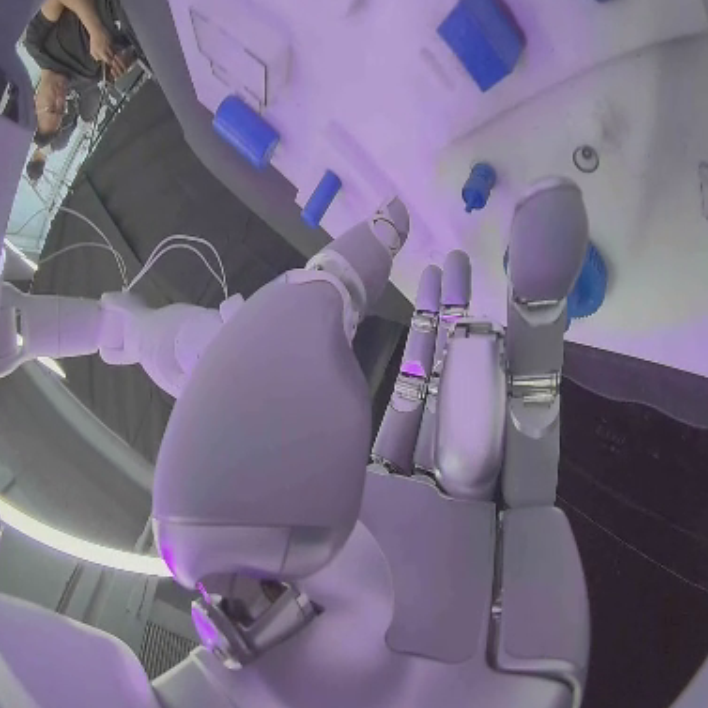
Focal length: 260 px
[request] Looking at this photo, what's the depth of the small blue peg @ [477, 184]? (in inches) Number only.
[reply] 3.6
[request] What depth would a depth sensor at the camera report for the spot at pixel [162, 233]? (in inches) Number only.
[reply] 40.2
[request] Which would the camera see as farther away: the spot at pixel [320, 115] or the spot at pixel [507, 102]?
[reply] spot at pixel [320, 115]
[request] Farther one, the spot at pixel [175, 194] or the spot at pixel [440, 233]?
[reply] spot at pixel [175, 194]
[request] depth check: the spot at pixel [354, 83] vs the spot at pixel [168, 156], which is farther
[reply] spot at pixel [168, 156]
